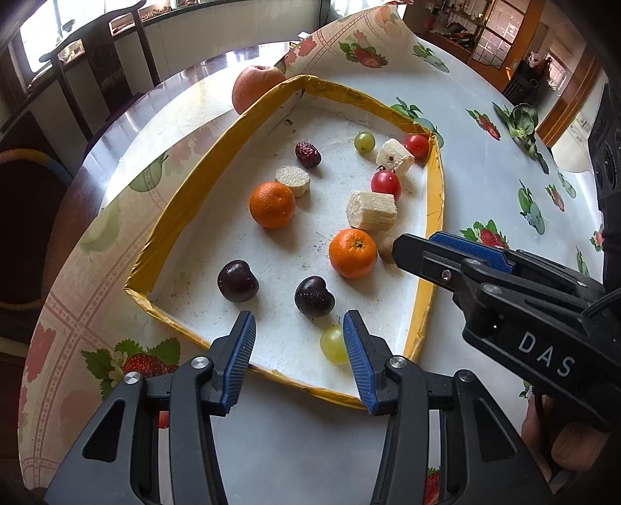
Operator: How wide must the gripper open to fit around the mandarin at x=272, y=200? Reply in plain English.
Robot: The true width of the mandarin at x=272, y=200 is 1.3 inches.
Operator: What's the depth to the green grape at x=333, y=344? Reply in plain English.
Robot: In camera coordinates, the green grape at x=333, y=344 has a depth of 5.6 inches.
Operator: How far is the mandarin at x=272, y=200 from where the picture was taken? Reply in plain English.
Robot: In camera coordinates, the mandarin at x=272, y=200 has a depth of 6.5 inches.
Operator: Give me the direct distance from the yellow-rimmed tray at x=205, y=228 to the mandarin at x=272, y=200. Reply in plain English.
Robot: The vector from the yellow-rimmed tray at x=205, y=228 to the mandarin at x=272, y=200 has a length of 2.4 inches.
